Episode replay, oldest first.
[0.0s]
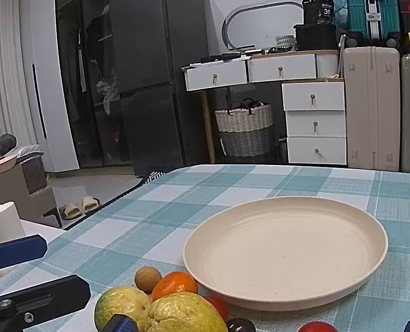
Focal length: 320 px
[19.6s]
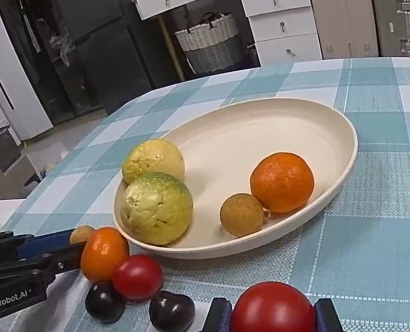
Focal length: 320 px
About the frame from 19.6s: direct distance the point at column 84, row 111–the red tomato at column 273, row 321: 312.5 cm
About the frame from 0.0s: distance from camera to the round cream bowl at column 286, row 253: 33.4 cm
